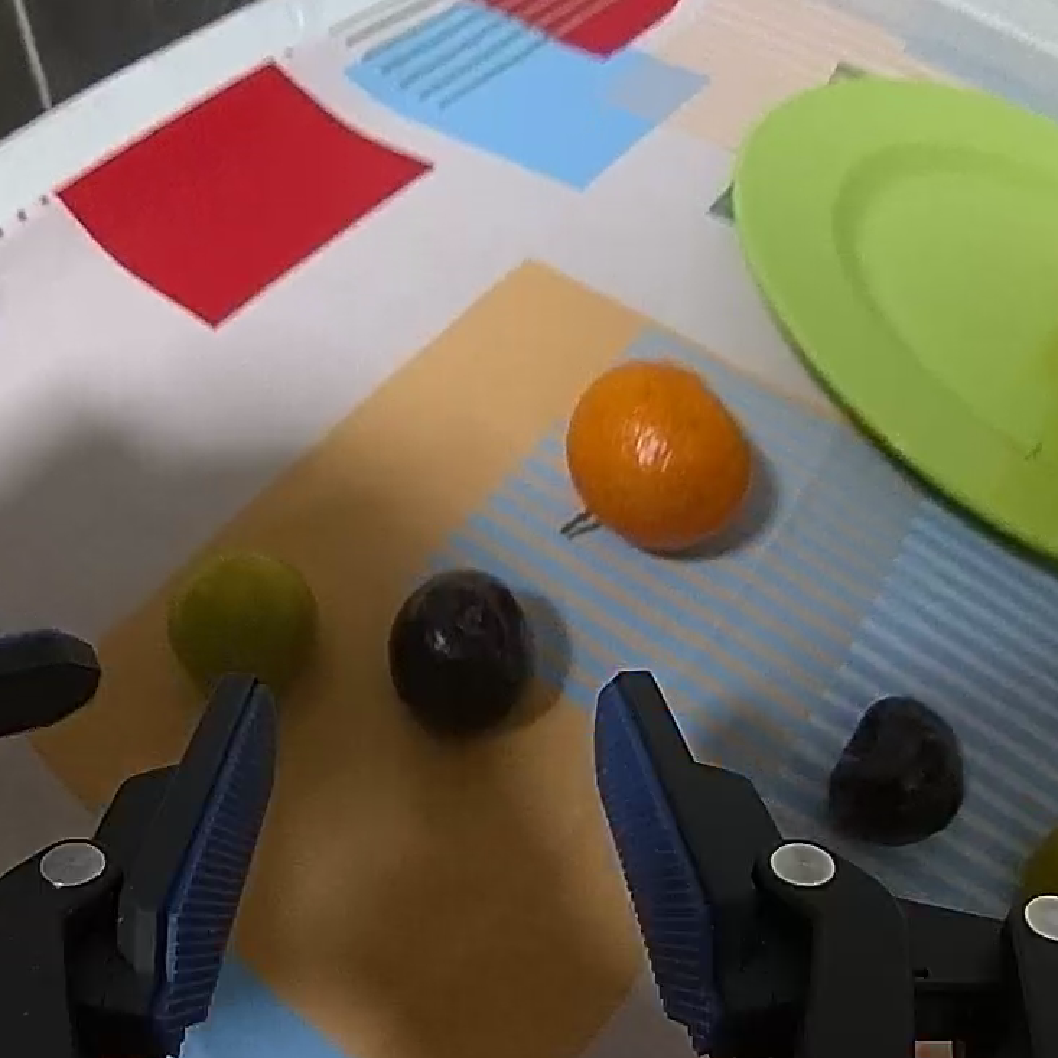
Question: open gripper how much for the small orange fruit located at (657, 456)? (in m)
Answer: 0.035 m

Question: Need the closer of the yellow-green fruit located at (241, 612) and the lime-green plate to the camera.
Answer: the yellow-green fruit

Question: camera to the small orange fruit located at (657, 456) distance pls
(in m)
Answer: 0.168 m

